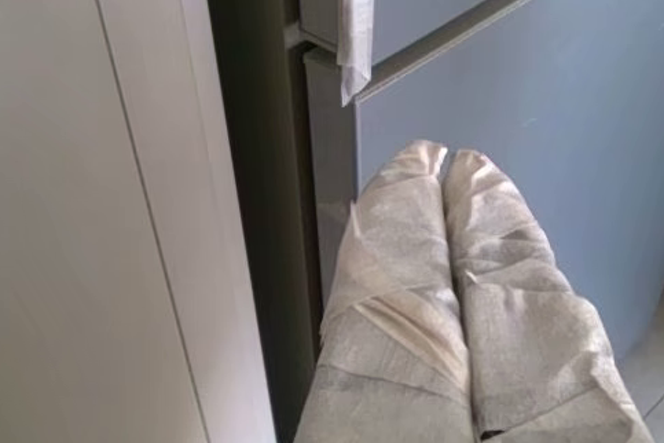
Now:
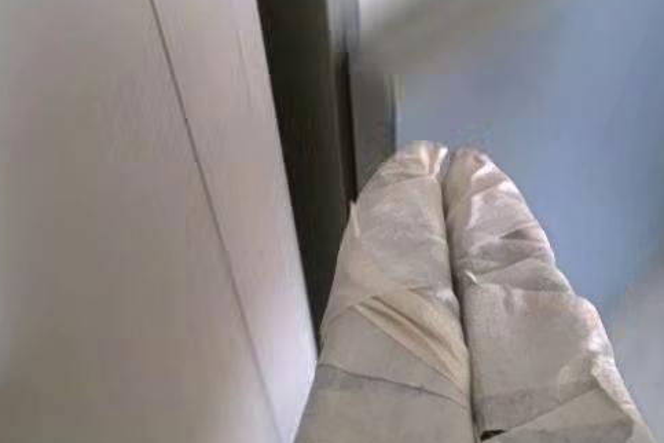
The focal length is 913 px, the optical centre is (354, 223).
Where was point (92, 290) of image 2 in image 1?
[25, 323]
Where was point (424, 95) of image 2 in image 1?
[388, 110]
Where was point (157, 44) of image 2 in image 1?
[101, 35]
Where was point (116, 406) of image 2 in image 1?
out of view
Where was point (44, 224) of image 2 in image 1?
out of view
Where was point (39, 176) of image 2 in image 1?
out of view
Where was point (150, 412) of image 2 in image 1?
out of view
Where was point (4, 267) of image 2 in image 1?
out of view
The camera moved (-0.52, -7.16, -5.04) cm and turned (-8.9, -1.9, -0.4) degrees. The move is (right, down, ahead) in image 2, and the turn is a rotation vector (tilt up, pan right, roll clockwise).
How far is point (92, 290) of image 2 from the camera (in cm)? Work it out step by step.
In image 1: (25, 323)
Lens distortion: small
Corrected for the turn = (25, 323) rotated by (8.9, 1.9, 0.4) degrees = (60, 178)
Shift in y = 178 - 290 = -112 px
Pixels from centre = 178 - 223 = -45 px
Depth = (focal length × move down - pixels from centre × move ahead) / shift = (913 × (-7.16) - (-45) × (-5.04)) / (-112) = (-6537.08 - 226.8) / (-112) = -6763.88 / (-112) = 60.4 cm
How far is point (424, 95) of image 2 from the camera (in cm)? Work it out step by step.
In image 1: (388, 110)
Lens distortion: small
Corrected for the turn = (388, 110) rotated by (8.9, 1.9, 0.4) degrees = (421, -38)
Shift in y = -38 - 95 = -133 px
Pixels from centre = -38 - 223 = -261 px
Depth = (focal length × move down - pixels from centre × move ahead) / shift = (913 × (-7.16) - (-261) × (-5.04)) / (-133) = (-6537.08 - 1315.44) / (-133) = -7852.52 / (-133) = 59.0 cm
